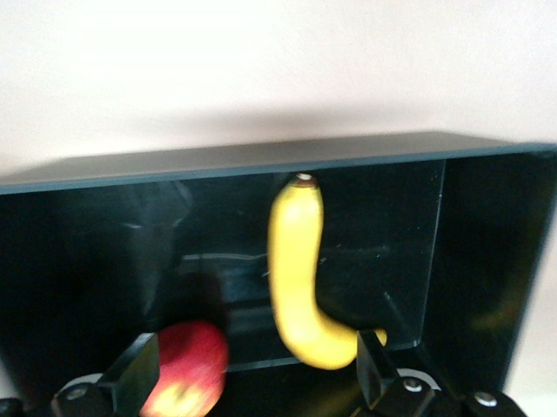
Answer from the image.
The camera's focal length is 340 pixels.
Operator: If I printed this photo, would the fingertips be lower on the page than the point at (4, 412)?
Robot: No.
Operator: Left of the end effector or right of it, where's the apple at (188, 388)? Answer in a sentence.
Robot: That's left.
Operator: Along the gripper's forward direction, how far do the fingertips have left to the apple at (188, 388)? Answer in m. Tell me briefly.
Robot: 0.081 meters forward.
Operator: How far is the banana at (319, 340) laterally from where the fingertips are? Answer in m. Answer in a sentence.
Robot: I'd say 0.043 meters to the right.
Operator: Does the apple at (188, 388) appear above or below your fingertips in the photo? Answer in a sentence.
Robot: In the photo, the apple at (188, 388) is below the fingertips.
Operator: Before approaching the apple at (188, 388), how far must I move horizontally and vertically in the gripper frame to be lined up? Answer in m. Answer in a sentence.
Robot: It's 0.060 meters to the left and 0.078 meters down in the gripper's frame.
